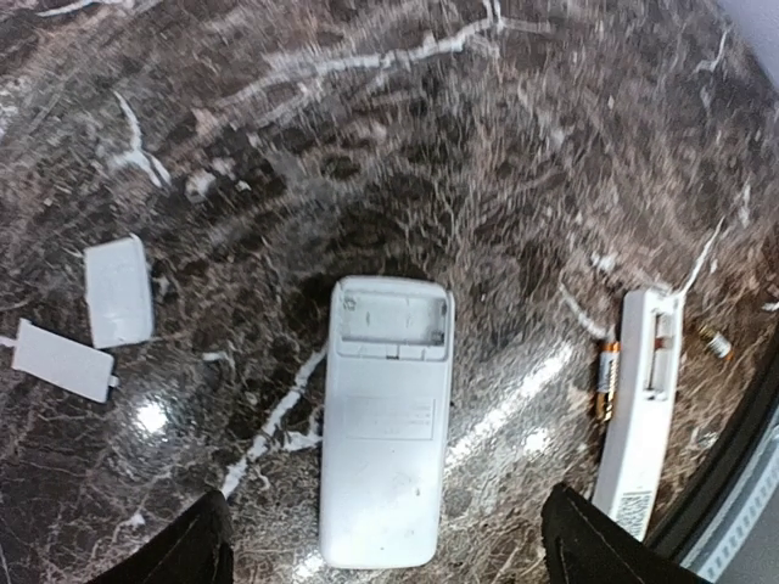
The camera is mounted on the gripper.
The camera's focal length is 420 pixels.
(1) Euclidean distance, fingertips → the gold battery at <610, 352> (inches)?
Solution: 6.6 in.
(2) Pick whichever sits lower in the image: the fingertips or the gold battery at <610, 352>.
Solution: The fingertips.
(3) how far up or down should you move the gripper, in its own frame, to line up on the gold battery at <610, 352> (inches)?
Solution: 1.0 in down.
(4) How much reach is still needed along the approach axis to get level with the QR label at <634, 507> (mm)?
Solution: 56 mm.
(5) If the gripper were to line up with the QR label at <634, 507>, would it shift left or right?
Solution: Right.
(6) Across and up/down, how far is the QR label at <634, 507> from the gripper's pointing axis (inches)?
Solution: 5.5 in right, 3.8 in down.
